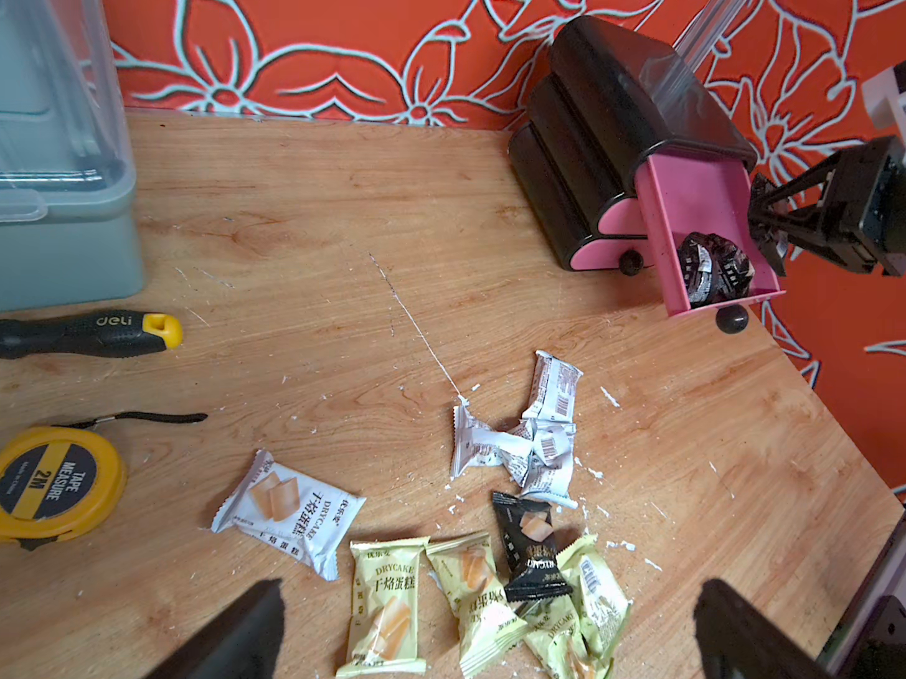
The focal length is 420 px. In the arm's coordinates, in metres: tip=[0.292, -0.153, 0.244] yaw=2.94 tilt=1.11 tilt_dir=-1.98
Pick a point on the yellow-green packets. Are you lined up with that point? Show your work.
Yellow-green packets: at (384, 607)
Spot straight below the gripper: (354, 639)
Error right in the picture ≈ 0.015 m
Error up in the picture ≈ 0.016 m
Picture right, in the arm's axes = (cos(yaw), sin(yaw)) = (cos(2.94), sin(2.94)) = (-0.980, 0.200)
Picture up, in the arm's axes = (-sin(yaw), cos(yaw)) = (-0.200, -0.980)
Move = error right × picture right + error up × picture up = 0.015 × (-0.980, 0.200) + 0.016 × (-0.200, -0.980) = (-0.018, -0.013) m
Target = tip + move = (0.292, -0.153) + (-0.018, -0.013) = (0.274, -0.166) m
Distance to move = √((-0.018)² + (-0.013)²) = 0.022 m
Lined up (within 0.02 m)? 0.022 ≥ 0.02, so no
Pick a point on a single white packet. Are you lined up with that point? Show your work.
Single white packet: at (287, 510)
Spot straight below the gripper: (354, 639)
Error right in the picture ≈ -0.054 m
Error up in the picture ≈ 0.066 m
Picture right, in the arm's axes = (cos(yaw), sin(yaw)) = (cos(2.94), sin(2.94)) = (-0.980, 0.200)
Picture up, in the arm's axes = (-sin(yaw), cos(yaw)) = (-0.200, -0.980)
Move = error right × picture right + error up × picture up = -0.054 × (-0.980, 0.200) + 0.066 × (-0.200, -0.980) = (0.040, -0.075) m
Target = tip + move = (0.292, -0.153) + (0.040, -0.075) = (0.332, -0.228) m
Distance to move = √(0.040² + (-0.075)²) = 0.085 m
Lined up (within 0.02 m)? 0.085 ≥ 0.02, so no
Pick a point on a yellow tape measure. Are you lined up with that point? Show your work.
Yellow tape measure: at (42, 485)
Spot straight below the gripper: (354, 639)
Error right in the picture ≈ -0.183 m
Error up in the picture ≈ 0.065 m
Picture right, in the arm's axes = (cos(yaw), sin(yaw)) = (cos(2.94), sin(2.94)) = (-0.980, 0.200)
Picture up, in the arm's axes = (-sin(yaw), cos(yaw)) = (-0.200, -0.980)
Move = error right × picture right + error up × picture up = -0.183 × (-0.980, 0.200) + 0.065 × (-0.200, -0.980) = (0.166, -0.100) m
Target = tip + move = (0.292, -0.153) + (0.166, -0.100) = (0.458, -0.253) m
Distance to move = √(0.166² + (-0.100)²) = 0.194 m
Lined up (within 0.02 m)? 0.194 ≥ 0.02, so no
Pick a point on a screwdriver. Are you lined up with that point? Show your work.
Screwdriver: at (80, 333)
Spot straight below the gripper: (354, 639)
Error right in the picture ≈ -0.203 m
Error up in the picture ≈ 0.156 m
Picture right, in the arm's axes = (cos(yaw), sin(yaw)) = (cos(2.94), sin(2.94)) = (-0.980, 0.200)
Picture up, in the arm's axes = (-sin(yaw), cos(yaw)) = (-0.200, -0.980)
Move = error right × picture right + error up × picture up = -0.203 × (-0.980, 0.200) + 0.156 × (-0.200, -0.980) = (0.168, -0.193) m
Target = tip + move = (0.292, -0.153) + (0.168, -0.193) = (0.460, -0.346) m
Distance to move = √(0.168² + (-0.193)²) = 0.256 m
Lined up (within 0.02 m)? 0.256 ≥ 0.02, so no
